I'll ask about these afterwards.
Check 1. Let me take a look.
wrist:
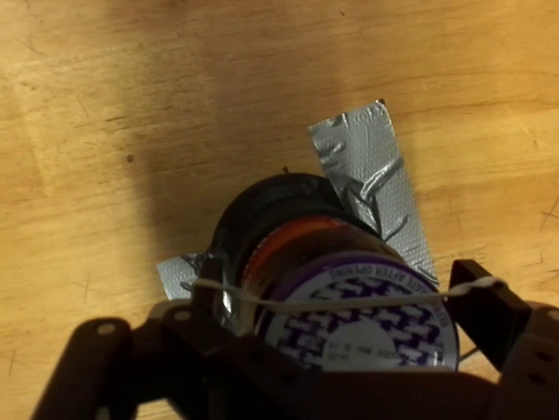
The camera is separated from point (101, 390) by 8.3 cm.
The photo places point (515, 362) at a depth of 9.0 cm.
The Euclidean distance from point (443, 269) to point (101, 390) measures 23.9 cm.
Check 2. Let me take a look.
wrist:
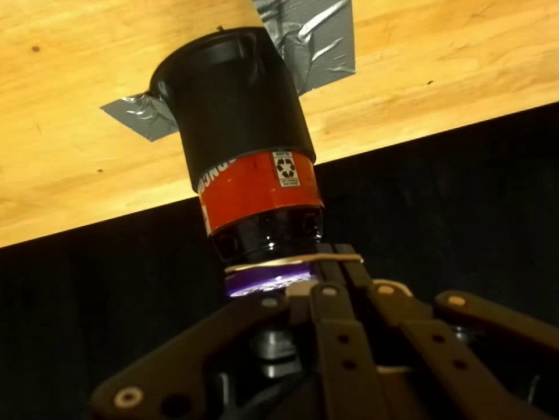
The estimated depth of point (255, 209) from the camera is 22.8 cm.
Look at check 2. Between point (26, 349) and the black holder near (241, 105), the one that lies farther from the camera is point (26, 349).
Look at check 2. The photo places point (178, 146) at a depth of 37.1 cm.
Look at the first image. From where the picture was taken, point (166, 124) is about 24.3 cm away.
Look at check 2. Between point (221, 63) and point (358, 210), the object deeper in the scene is point (358, 210).
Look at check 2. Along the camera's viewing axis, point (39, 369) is 81.1 cm out.
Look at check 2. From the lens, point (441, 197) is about 81.4 cm away.
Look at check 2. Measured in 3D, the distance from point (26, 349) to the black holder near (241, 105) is 82.5 cm.
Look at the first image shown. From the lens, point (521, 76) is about 26.0 cm away.
